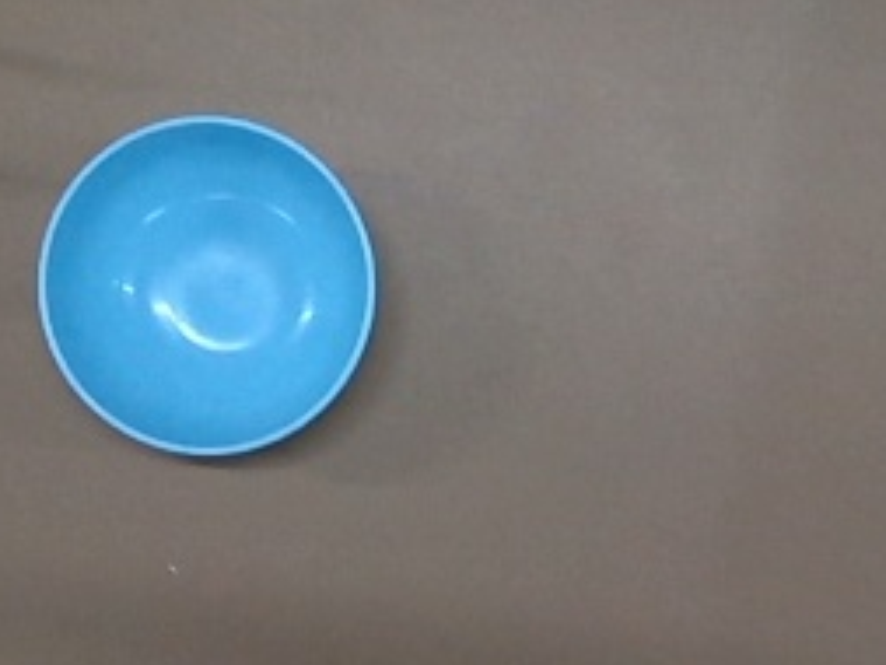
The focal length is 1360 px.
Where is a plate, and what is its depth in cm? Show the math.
Position in the image: (211, 271)
Opposite edges: (206, 117), (206, 453)
Size in pixels = 453 - 117 = 336 px
True size ≈ 13.6 cm
Distance = focal length · true size / size in pixels = 1360 · 13.6 / 336 = 55.0 cm
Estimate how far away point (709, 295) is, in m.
0.585
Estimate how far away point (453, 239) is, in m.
0.585
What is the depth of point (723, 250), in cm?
58.3
